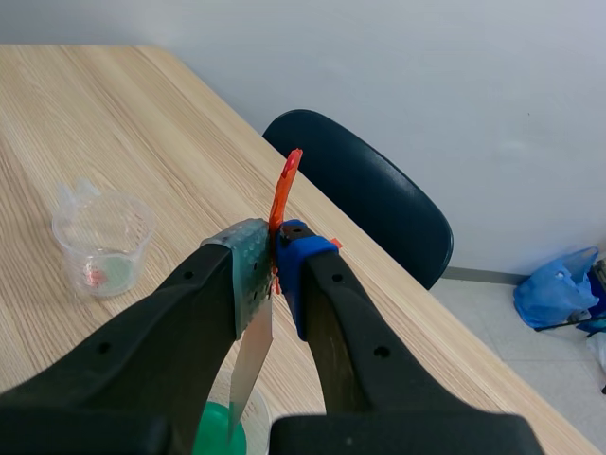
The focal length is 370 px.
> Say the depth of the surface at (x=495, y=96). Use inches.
approximately 43 inches
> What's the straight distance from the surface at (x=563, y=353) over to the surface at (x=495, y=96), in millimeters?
approximately 1338 millimeters
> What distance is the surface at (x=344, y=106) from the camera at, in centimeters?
approximately 104 centimeters
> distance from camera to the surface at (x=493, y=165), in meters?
approximately 1.28 meters
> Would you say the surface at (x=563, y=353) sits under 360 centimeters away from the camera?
yes
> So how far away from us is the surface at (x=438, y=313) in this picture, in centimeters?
approximately 57 centimeters
